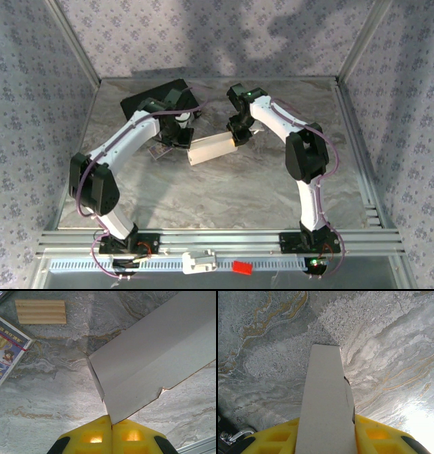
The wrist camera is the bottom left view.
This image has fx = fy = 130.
Width-wise, the ribbed wooden block at pixel [40, 311] comes in at 3.0 centimetres.
The camera's distance to the ribbed wooden block at pixel [40, 311] comes out to 17.3 centimetres.
In real life, the ribbed wooden block at pixel [40, 311] is about 6.0 centimetres long.
